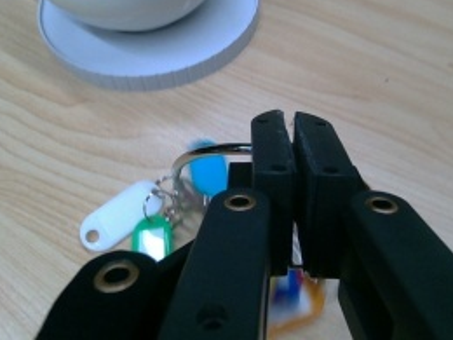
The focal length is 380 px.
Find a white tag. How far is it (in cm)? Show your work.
Position in the image: (107, 225)
Endpoints: (83, 243), (155, 192)
Apparent size = √((155 − 83)² + (243 − 192)²) = 88 px
Actual size ≈ 4.6 cm
Distance from the camera = focal length × actual size / apparent size = 380 × 4.6 / 88 = 19.9 cm
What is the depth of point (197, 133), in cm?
24.2
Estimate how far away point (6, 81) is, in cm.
26.5
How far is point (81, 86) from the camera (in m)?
0.262
